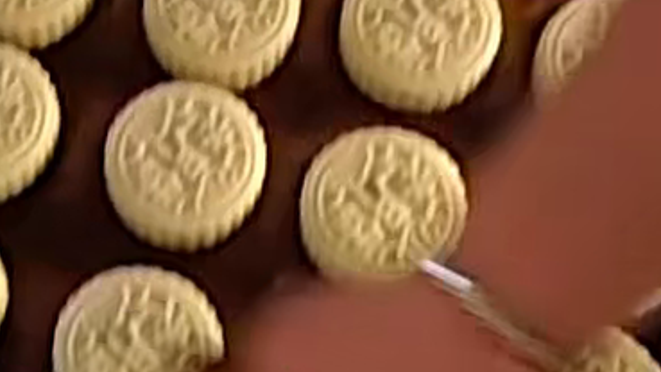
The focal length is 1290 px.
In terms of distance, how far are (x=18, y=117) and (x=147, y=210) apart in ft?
0.246

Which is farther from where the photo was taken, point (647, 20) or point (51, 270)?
point (51, 270)

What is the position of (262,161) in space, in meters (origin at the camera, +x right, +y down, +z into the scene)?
(-0.030, -0.011, 0.579)

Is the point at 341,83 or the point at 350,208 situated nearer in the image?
the point at 350,208

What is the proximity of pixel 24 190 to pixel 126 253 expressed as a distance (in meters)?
0.056

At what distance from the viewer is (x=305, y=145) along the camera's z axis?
59.4 cm

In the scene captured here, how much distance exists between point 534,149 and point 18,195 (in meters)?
0.282

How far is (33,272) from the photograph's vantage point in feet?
1.867

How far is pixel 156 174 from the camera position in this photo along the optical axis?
0.570 m

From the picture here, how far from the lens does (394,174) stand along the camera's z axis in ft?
1.892

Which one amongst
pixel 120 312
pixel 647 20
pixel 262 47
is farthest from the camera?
pixel 262 47

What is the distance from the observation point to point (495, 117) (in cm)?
61.8

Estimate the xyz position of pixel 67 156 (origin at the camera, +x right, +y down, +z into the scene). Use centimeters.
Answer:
(-12.3, -1.4, 59.6)

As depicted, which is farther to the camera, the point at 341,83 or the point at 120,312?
the point at 341,83

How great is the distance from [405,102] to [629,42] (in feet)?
0.799

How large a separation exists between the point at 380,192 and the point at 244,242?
66mm

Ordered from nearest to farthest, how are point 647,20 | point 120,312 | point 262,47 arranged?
point 647,20
point 120,312
point 262,47

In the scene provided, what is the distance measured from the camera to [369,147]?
580 mm

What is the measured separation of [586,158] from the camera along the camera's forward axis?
385 mm

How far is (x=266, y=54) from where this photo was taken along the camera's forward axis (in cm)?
60.7

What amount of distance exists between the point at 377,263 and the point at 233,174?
75 millimetres

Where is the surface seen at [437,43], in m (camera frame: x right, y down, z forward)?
(0.048, -0.065, 0.604)

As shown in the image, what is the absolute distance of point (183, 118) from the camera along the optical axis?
581mm
